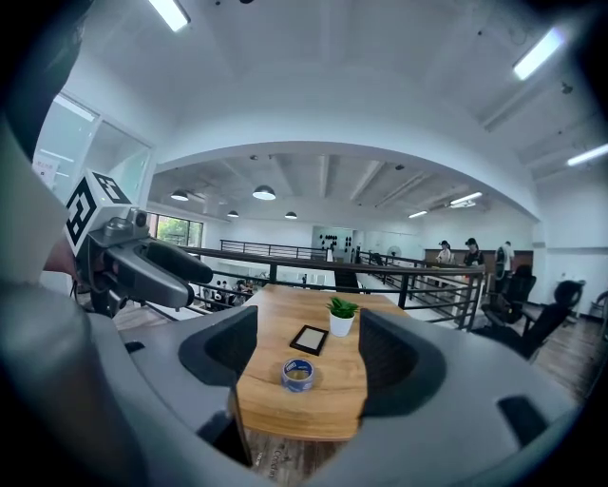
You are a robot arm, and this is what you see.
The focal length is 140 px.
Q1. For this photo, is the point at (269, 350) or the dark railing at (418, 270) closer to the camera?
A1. Pretty sure it's the point at (269, 350).

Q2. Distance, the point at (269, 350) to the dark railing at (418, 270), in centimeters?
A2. approx 140.5 cm

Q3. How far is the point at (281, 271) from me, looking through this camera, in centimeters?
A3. Approximately 585.5 cm.

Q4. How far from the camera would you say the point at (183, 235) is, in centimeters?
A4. It's roughly 540.1 cm from the lens.

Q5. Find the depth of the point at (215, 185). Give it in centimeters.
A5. It's about 484.6 cm away.

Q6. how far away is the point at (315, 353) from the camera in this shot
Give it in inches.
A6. The camera is 16.4 in from the point at (315, 353).

